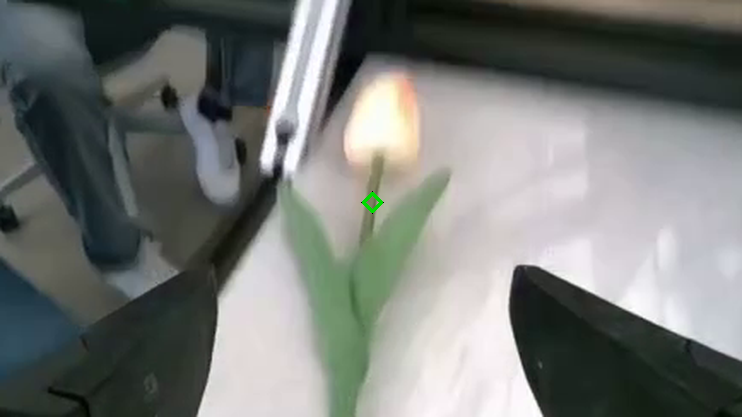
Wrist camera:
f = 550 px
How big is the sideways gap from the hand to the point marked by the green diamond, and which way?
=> 11 millimetres to the right
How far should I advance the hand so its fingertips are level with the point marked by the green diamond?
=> 105 millimetres
